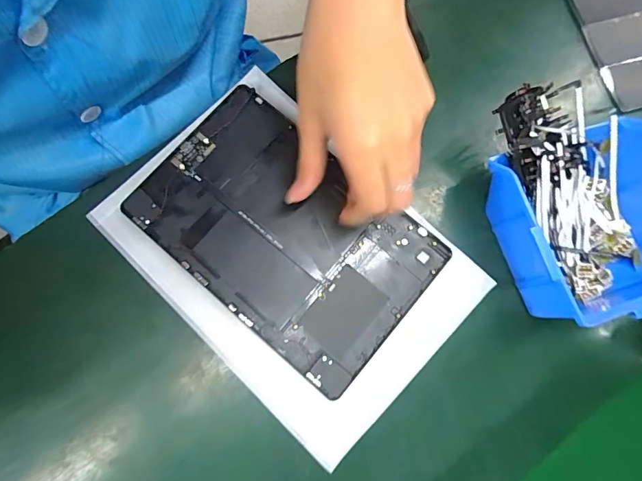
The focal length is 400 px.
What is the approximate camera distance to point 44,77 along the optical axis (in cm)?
26.3

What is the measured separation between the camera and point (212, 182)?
0.34m

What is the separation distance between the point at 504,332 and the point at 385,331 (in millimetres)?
107

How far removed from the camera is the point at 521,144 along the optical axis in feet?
1.04

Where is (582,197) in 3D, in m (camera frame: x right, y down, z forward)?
(0.209, -0.035, 0.338)

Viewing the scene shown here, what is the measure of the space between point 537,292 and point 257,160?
24.8 cm

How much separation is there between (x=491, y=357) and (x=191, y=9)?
1.227ft

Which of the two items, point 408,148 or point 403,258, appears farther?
point 403,258

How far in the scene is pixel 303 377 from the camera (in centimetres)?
31.3

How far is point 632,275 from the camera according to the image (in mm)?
354

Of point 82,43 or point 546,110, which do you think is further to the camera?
point 546,110

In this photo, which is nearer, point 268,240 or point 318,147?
point 318,147

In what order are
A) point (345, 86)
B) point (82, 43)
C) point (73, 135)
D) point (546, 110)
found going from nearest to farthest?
point (345, 86) → point (82, 43) → point (546, 110) → point (73, 135)

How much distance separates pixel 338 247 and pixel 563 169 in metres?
0.18

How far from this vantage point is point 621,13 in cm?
40.1

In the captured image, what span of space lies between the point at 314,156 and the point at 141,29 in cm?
16.8

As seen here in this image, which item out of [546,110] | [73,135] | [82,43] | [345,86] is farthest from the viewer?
[73,135]

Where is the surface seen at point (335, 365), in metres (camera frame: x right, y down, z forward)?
(0.010, 0.099, 0.318)

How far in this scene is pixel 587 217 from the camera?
0.34 meters

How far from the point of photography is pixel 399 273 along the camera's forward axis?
337 mm

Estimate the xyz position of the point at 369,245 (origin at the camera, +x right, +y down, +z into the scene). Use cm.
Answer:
(3.9, 0.5, 33.9)

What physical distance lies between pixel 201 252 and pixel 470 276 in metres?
0.23

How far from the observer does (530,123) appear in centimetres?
31.4
